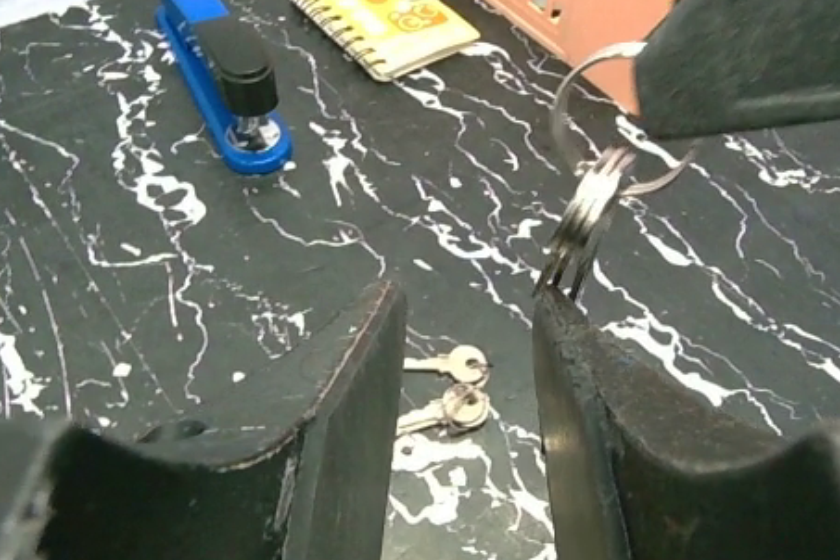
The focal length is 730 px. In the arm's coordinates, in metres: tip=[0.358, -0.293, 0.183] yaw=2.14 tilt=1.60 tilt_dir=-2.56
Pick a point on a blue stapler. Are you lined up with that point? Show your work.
Blue stapler: pixel (225, 82)
Spot straight below the gripper: (403, 558)
Offset right in the picture ≈ -0.106 m
Offset up in the picture ≈ 0.196 m
Picture right, in the arm's axes = (cos(yaw), sin(yaw)) = (cos(2.14), sin(2.14)) = (-0.539, 0.842)
Picture up, in the arm's axes = (-sin(yaw), cos(yaw)) = (-0.842, -0.539)
Move = offset right × picture right + offset up × picture up = -0.106 × (-0.539, 0.842) + 0.196 × (-0.842, -0.539) = (-0.108, -0.195) m
Target = tip + move = (0.358, -0.293) + (-0.108, -0.195) = (0.250, -0.488) m
Distance to move = √((-0.108)² + (-0.195)²) = 0.223 m
Lined up (within 0.02 m)? 0.223 ≥ 0.02, so no
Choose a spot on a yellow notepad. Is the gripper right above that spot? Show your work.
Yellow notepad: pixel (381, 17)
Spot straight below the gripper: (403, 558)
Offset right in the picture ≈ -0.041 m
Offset up in the picture ≈ 0.322 m
Picture right, in the arm's axes = (cos(yaw), sin(yaw)) = (cos(2.14), sin(2.14)) = (-0.539, 0.842)
Picture up, in the arm's axes = (-sin(yaw), cos(yaw)) = (-0.842, -0.539)
Move = offset right × picture right + offset up × picture up = -0.041 × (-0.539, 0.842) + 0.322 × (-0.842, -0.539) = (-0.249, -0.208) m
Target = tip + move = (0.358, -0.293) + (-0.249, -0.208) = (0.109, -0.501) m
Distance to move = √((-0.249)² + (-0.208)²) = 0.324 m
Lined up (within 0.02 m)? 0.324 ≥ 0.02, so no
